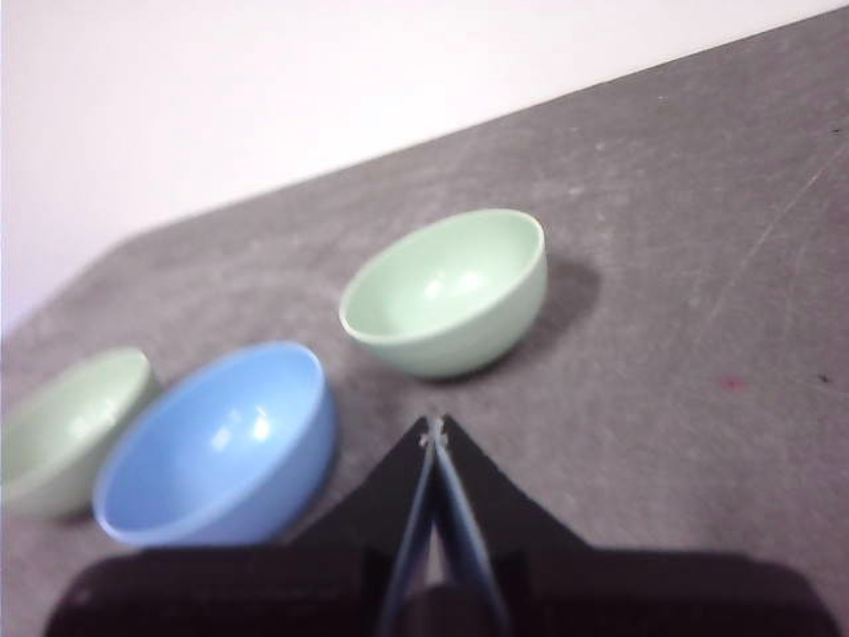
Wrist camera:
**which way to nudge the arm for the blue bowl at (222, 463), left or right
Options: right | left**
left

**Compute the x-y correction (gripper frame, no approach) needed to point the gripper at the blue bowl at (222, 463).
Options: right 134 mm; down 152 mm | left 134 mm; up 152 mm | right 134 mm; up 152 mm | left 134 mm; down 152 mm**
left 134 mm; down 152 mm

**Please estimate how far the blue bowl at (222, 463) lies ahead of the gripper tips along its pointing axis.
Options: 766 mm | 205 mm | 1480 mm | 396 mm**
205 mm

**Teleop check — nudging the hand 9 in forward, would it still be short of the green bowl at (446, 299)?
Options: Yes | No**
Yes

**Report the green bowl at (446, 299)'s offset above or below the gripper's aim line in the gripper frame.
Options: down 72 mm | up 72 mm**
down 72 mm

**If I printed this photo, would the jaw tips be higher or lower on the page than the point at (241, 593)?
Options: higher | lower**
higher

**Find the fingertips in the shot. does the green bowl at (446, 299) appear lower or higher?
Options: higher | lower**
higher

